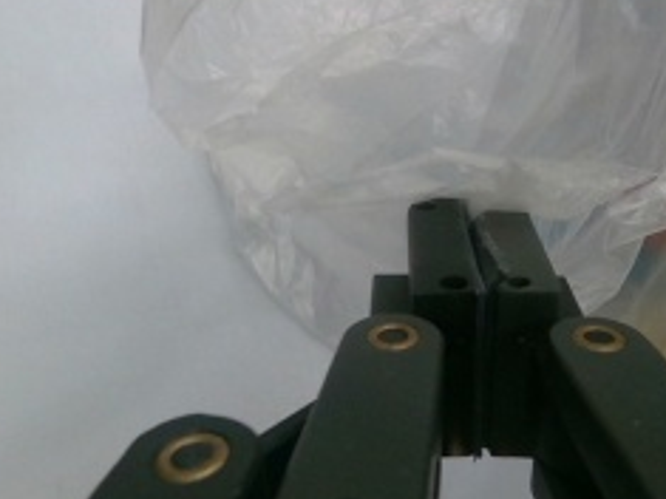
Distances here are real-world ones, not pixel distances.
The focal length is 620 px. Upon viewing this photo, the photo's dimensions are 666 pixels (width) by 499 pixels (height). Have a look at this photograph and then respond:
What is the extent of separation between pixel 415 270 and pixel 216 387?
0.104 metres

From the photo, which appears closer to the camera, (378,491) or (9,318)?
(378,491)

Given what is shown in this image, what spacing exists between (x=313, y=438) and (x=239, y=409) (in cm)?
11.8

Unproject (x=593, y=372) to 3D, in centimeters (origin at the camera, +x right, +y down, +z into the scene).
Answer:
(2.9, 1.4, 6.6)

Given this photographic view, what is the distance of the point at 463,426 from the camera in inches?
3.38

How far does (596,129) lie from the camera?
0.360ft

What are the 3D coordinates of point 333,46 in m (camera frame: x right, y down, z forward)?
(0.001, -0.041, 0.127)

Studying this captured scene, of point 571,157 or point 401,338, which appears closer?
point 401,338

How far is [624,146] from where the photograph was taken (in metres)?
0.110

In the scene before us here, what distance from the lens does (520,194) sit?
10.9cm

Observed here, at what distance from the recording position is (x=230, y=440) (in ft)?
0.208

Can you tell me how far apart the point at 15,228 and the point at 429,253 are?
0.151 metres

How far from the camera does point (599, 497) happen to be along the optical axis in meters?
0.065

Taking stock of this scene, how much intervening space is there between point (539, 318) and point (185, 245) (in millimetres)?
142

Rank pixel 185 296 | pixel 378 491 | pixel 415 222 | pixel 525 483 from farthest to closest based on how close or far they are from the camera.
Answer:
pixel 185 296
pixel 525 483
pixel 415 222
pixel 378 491

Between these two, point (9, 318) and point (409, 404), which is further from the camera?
point (9, 318)

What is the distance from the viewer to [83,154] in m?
0.216

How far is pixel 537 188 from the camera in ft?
0.357

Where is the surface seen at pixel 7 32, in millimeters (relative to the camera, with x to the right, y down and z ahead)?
(-119, -80, 246)

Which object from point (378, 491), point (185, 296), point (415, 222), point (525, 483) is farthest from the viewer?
point (185, 296)

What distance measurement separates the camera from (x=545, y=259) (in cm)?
9.0

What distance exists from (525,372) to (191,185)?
0.157 meters
